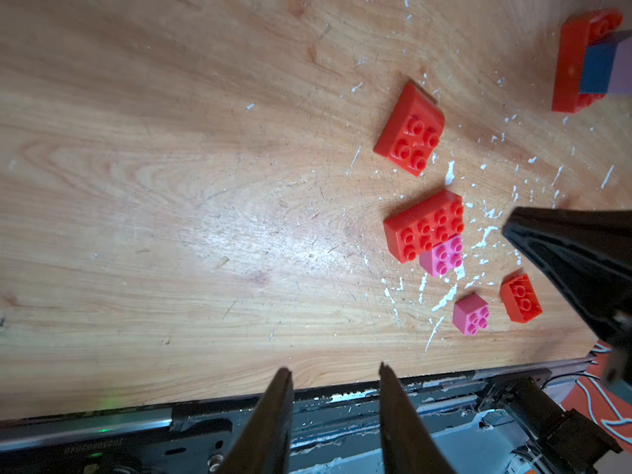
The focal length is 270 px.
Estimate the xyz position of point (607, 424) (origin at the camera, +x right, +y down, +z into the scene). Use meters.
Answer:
(0.653, 0.394, 0.567)

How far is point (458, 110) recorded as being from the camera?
191mm

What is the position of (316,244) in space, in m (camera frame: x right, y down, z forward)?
(0.001, 0.005, 0.201)

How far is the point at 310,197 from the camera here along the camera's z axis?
7.20 inches

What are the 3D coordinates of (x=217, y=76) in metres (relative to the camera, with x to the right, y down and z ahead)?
(-0.050, -0.077, 0.137)

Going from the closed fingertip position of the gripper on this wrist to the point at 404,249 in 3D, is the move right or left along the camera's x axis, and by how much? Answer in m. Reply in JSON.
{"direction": "right", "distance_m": 0.065}

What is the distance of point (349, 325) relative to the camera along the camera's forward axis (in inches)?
9.89

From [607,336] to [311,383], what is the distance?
8.88 inches

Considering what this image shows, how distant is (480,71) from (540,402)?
0.53 m

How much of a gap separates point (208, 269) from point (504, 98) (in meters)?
0.25

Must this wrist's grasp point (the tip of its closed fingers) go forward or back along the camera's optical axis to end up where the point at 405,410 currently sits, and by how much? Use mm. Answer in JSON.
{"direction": "back", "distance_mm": 23}

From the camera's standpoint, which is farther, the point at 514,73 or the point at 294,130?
the point at 514,73

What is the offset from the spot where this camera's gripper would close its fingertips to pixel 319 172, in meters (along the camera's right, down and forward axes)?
(-0.003, -0.088, 0.081)

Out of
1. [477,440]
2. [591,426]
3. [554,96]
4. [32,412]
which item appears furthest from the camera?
[477,440]

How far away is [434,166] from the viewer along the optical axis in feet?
0.68

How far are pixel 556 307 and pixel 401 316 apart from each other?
31.0 cm

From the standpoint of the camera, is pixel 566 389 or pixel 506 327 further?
pixel 566 389

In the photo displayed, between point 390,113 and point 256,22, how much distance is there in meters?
0.09

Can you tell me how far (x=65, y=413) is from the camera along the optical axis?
193 mm

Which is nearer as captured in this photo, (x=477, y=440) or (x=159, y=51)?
(x=159, y=51)

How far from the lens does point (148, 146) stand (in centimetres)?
14.1

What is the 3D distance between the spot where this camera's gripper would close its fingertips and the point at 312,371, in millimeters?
180

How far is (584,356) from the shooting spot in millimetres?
544

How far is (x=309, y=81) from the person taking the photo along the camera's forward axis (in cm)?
15.1

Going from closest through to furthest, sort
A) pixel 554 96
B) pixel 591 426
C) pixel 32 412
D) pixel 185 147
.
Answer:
pixel 185 147 → pixel 32 412 → pixel 554 96 → pixel 591 426

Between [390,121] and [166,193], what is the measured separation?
14.4 cm

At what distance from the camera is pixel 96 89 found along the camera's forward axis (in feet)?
0.41
